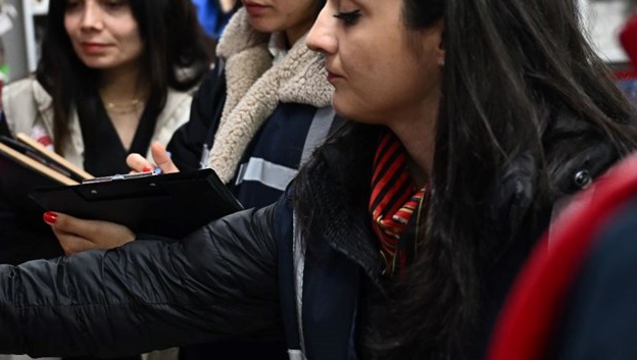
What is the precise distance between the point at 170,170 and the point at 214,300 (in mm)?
446

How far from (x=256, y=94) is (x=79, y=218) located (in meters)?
0.42

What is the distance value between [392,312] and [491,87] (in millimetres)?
303

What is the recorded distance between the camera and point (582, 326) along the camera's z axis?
19.4 inches

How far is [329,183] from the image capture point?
1.51m

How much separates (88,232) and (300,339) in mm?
545

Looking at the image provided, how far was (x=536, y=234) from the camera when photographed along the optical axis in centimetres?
132

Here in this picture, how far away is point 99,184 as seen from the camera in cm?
173

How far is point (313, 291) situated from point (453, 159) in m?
0.26

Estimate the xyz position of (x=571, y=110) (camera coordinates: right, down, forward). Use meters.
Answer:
(0.32, -0.09, 1.40)

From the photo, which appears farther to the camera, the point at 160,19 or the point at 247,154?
the point at 160,19

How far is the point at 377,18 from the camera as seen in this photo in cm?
147

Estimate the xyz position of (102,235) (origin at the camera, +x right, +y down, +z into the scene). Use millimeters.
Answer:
(-360, 91, 1874)

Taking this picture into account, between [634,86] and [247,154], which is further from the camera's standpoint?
[634,86]

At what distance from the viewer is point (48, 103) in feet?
9.27

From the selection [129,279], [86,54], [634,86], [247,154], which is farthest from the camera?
[634,86]

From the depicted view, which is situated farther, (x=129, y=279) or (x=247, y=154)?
(x=247, y=154)

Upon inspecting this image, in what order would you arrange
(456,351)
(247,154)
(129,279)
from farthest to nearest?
(247,154) → (129,279) → (456,351)

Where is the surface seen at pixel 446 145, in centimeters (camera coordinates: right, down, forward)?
(16, -4, 136)

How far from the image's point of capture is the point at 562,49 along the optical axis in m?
1.43

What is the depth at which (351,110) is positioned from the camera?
1485mm

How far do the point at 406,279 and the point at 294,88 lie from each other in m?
0.71

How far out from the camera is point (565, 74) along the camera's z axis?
55.1 inches
